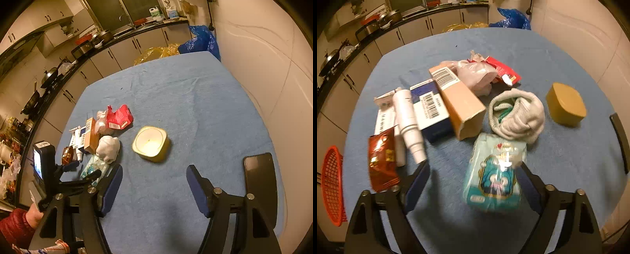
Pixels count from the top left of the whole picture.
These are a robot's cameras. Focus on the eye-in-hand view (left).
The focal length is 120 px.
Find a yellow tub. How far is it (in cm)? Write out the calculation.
Position in the image: (150, 143)
Endpoints: (145, 159), (157, 127)
Size in pixels = sqrt((157 - 145)^2 + (159 - 127)^2) = 34 px
True size ≈ 7.0 cm
Depth = focal length * true size / size in pixels = 120 * 7.0 / 34 = 24.7 cm
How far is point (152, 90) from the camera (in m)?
0.374
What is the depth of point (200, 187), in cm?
7.8
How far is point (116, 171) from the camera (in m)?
0.098
